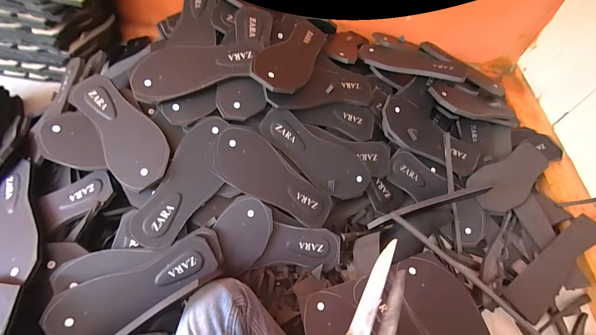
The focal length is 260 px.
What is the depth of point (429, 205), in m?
0.509
